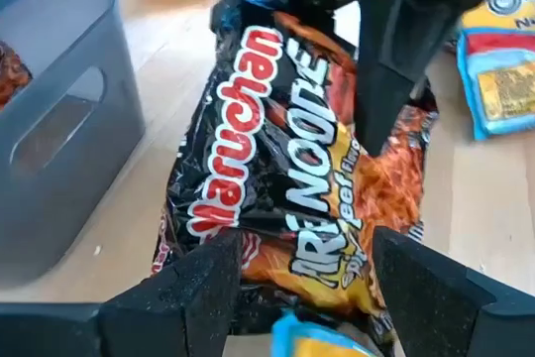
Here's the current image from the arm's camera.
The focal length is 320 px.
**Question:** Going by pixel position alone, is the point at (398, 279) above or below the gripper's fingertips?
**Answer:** Below

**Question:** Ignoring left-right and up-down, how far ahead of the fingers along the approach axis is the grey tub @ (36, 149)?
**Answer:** 0.022 m

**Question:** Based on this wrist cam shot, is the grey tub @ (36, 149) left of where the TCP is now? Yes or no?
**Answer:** Yes

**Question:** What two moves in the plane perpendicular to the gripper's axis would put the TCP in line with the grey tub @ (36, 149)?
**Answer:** 0.103 m left / 0.025 m up

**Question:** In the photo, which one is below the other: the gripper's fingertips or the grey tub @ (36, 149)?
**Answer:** The gripper's fingertips

